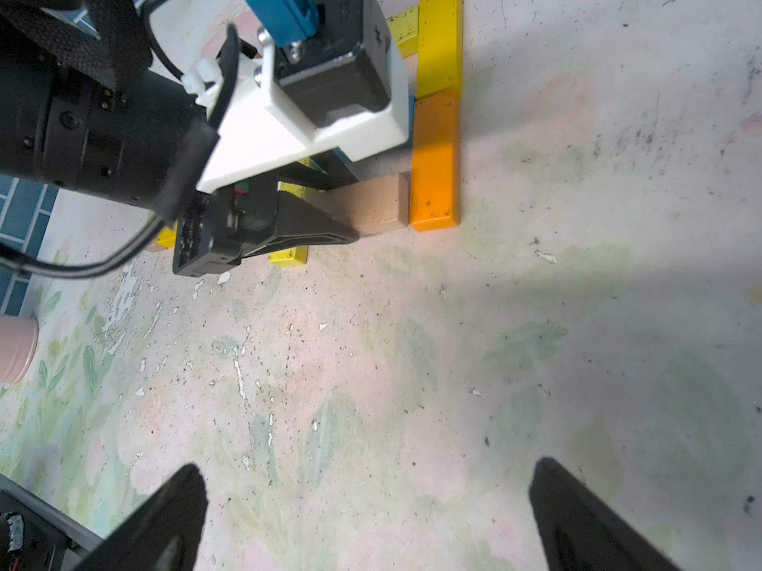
### Forward distance along the gripper's axis, fingertips to the yellow block seen at (440,18) (inches)? No need to be exact.
The fingertips would draw even with the yellow block seen at (440,18) after a forward move of 10 inches.

### Please say whether the orange plank seen at (436,110) lies to the right of the robot's hand.
Yes

### Left or right: which way must the jaws travel to line up with the yellow block seen at (440,18)?
Compared with the jaws, the yellow block seen at (440,18) is off to the right.

### remaining TCP advance to the orange plank seen at (436,110) (inches)? No need to be exact.
The along-axis distance from the fingertips to the orange plank seen at (436,110) works out to 8 inches.

